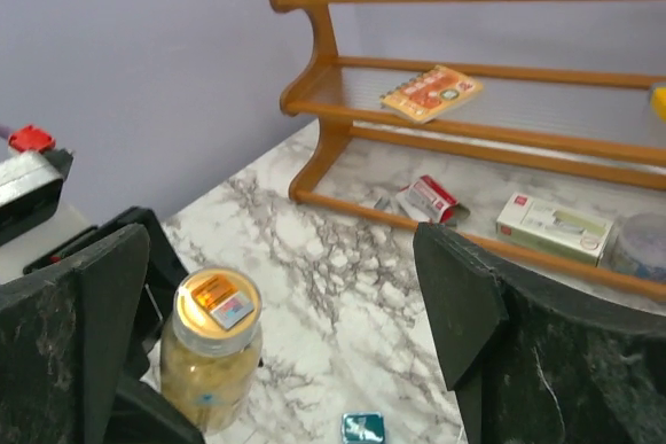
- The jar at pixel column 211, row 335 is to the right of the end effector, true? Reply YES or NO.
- NO.
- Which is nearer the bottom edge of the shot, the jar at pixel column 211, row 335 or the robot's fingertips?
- The jar at pixel column 211, row 335.
